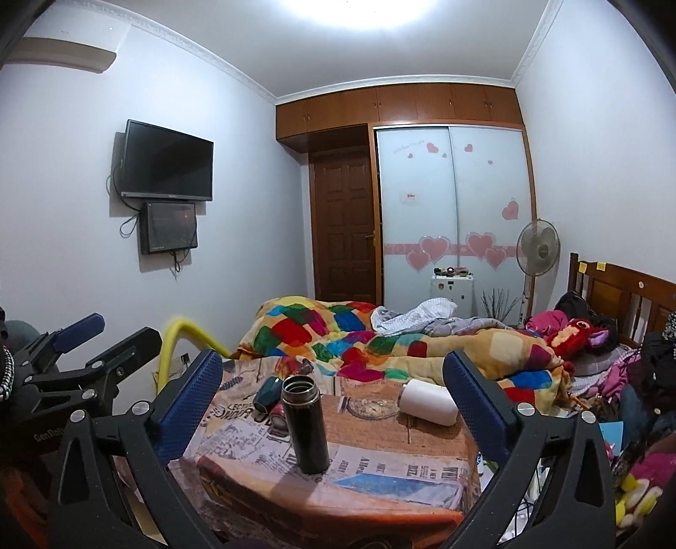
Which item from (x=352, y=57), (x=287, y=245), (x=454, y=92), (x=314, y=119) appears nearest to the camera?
(x=352, y=57)

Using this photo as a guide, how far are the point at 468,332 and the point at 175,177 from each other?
5.601ft

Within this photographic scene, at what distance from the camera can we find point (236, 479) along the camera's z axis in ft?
1.170

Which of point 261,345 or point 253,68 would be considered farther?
point 253,68

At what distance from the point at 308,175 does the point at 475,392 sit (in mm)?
3314

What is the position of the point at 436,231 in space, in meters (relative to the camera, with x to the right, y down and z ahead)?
(0.876, -0.386, 2.216)

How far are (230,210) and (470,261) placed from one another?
2068 millimetres

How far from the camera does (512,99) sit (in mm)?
1698

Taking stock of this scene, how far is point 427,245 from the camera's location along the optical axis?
2.262 m

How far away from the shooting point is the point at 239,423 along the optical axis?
0.525 metres

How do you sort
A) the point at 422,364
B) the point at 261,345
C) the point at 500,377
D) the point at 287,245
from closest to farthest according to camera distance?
the point at 500,377, the point at 422,364, the point at 261,345, the point at 287,245

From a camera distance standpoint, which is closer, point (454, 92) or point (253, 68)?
point (253, 68)

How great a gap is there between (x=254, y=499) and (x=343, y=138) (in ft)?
9.690

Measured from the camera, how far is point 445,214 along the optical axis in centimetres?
216.6

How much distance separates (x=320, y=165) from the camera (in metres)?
3.057

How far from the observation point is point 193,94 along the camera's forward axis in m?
1.322

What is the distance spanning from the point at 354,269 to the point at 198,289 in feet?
6.270

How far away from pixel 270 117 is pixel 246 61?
2.684 ft

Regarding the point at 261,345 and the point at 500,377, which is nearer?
the point at 500,377

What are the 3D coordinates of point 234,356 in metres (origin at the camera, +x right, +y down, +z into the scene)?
(-0.474, 0.373, 1.096)

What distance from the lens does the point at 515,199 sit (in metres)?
1.908

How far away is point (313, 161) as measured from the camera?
3073mm

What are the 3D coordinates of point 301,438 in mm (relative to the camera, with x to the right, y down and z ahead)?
(-59, 268, 369)
